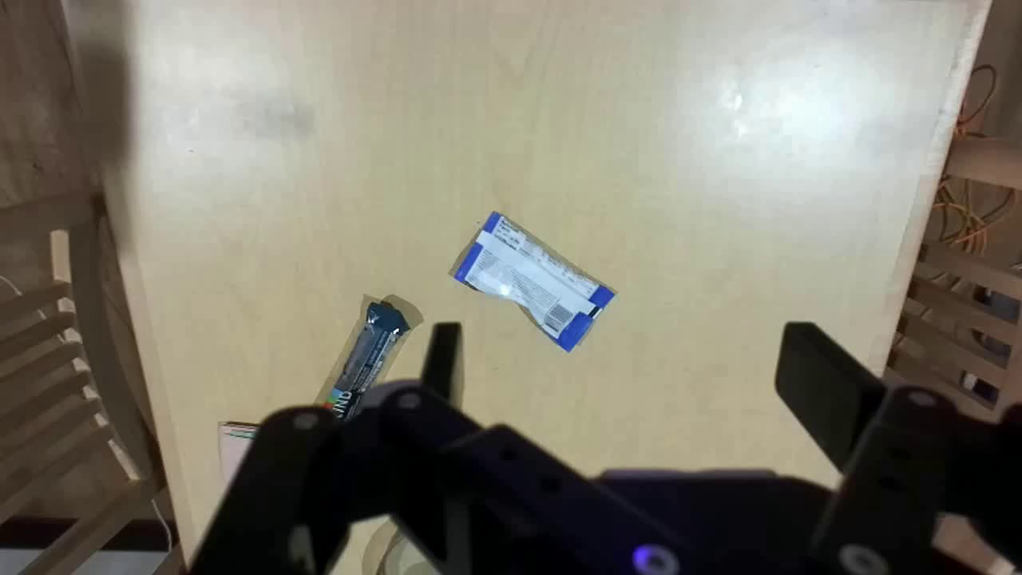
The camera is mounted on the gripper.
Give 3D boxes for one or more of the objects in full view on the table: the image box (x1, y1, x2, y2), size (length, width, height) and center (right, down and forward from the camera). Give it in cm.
1. blue white snack packet: [454, 212, 615, 351], [13.6, 6.9, 2.4], [2.1, -0.4, 54.4] cm

